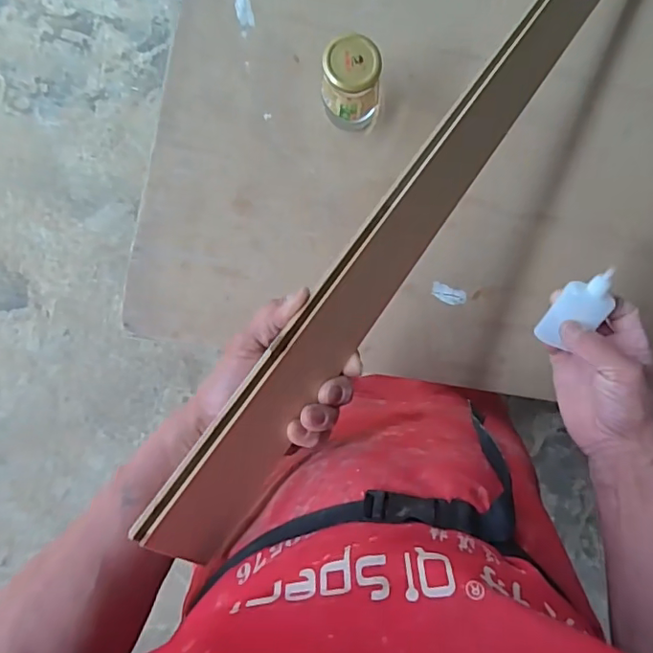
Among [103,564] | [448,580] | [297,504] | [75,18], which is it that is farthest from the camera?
[75,18]

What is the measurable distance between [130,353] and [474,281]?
41.80 inches

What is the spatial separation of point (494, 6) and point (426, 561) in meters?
0.651

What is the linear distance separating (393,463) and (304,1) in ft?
1.872

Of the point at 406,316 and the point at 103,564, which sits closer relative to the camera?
the point at 103,564

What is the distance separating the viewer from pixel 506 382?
65.5cm

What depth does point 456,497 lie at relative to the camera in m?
0.382

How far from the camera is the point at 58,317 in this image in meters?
1.482

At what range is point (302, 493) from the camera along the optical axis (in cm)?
42.2

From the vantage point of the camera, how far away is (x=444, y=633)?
27.1 centimetres

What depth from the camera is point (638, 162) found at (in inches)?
25.74

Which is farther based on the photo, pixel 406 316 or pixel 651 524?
pixel 406 316

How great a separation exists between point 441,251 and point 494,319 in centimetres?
10.9

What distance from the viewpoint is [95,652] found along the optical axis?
36.7 centimetres

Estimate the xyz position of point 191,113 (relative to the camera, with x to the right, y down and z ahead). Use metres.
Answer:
(-0.158, -0.255, 0.656)

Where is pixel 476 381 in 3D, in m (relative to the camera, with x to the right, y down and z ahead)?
(0.189, 0.068, 0.659)

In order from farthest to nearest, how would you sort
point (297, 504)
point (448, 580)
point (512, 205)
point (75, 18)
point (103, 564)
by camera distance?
1. point (75, 18)
2. point (512, 205)
3. point (297, 504)
4. point (103, 564)
5. point (448, 580)

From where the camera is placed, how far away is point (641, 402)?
0.416 meters

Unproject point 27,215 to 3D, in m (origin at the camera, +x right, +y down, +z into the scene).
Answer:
(-0.756, -0.287, 1.476)

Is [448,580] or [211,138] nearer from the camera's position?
[448,580]

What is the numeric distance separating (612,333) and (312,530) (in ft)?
1.055

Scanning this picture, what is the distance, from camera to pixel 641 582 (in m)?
0.403

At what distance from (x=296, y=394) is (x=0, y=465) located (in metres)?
1.339
